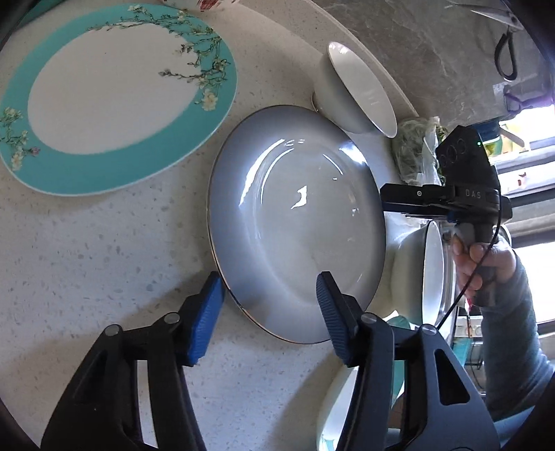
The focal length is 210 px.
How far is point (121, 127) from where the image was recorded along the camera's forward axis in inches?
4.11

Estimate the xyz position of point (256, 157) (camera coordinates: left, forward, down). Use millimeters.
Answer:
(13, 158, -57)

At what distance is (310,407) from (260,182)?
0.230 m

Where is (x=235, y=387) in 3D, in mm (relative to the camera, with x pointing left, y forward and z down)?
(29, 132, 118)

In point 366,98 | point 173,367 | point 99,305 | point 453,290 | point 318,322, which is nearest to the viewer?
point 173,367

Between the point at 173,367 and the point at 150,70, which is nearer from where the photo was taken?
the point at 173,367

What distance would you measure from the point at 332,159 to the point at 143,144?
0.178 meters

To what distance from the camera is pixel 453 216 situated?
15.9 cm

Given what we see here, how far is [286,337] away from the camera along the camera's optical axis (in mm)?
149

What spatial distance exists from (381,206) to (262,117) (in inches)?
6.51

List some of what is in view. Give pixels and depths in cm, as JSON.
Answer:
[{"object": "grey plate", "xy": [298, 222], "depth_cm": 17.9}, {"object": "teal-rimmed plate", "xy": [114, 94], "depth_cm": 9.9}]

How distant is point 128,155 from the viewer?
10.5 centimetres

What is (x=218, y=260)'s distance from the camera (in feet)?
0.421

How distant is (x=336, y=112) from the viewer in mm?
191

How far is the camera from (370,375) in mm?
49

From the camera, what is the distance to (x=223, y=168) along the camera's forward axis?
0.450ft

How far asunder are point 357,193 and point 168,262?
203 mm

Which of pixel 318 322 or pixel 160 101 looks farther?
pixel 318 322
